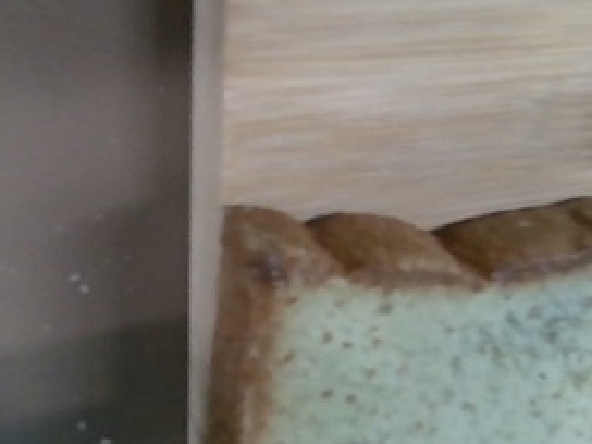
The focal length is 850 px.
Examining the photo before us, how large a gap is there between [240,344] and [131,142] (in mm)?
40

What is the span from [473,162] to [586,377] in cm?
4.8

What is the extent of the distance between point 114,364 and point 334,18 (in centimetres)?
7.9

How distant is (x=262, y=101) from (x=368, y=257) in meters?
0.031

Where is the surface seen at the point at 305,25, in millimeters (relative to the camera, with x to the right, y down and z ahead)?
(1, -32, 136)

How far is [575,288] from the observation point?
15.8 cm

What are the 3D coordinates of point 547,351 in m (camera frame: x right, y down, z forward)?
(0.046, 0.024, 0.162)

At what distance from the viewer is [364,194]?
0.503ft

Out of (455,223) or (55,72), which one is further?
(455,223)

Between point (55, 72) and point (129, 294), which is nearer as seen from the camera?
point (55, 72)

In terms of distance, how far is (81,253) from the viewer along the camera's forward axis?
152mm

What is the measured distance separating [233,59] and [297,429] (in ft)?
0.208

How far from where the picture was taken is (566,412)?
0.172 metres

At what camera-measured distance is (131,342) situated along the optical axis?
0.164 meters

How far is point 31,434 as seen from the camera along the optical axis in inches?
6.50

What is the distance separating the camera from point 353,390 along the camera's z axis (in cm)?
14.7

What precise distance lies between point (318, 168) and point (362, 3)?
29 millimetres

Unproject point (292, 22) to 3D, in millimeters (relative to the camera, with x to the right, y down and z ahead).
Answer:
(-1, -32, 135)

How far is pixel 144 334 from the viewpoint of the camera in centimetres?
16.5

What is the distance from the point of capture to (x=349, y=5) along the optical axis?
0.449 feet

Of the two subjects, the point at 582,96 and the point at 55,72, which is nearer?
the point at 55,72
